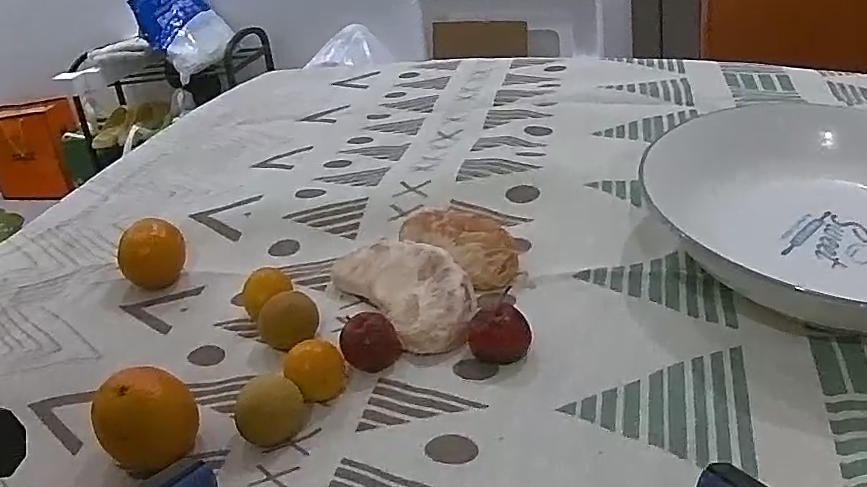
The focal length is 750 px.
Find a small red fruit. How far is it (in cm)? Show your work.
Location: (367, 342)
Edges: (355, 315), (383, 370)
Apparent span = √((383 - 355)² + (370 - 315)²) = 62 px
True span ≈ 2.6 cm
Depth = focal length × true span / apparent span = 750 × 2.6 / 62 = 31.5 cm
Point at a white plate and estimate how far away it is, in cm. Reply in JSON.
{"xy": [850, 220], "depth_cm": 35.8}
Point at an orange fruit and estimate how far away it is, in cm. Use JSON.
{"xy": [144, 414], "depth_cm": 26.3}
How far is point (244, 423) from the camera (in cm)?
27.7
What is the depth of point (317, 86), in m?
0.66
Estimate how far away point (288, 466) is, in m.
0.27
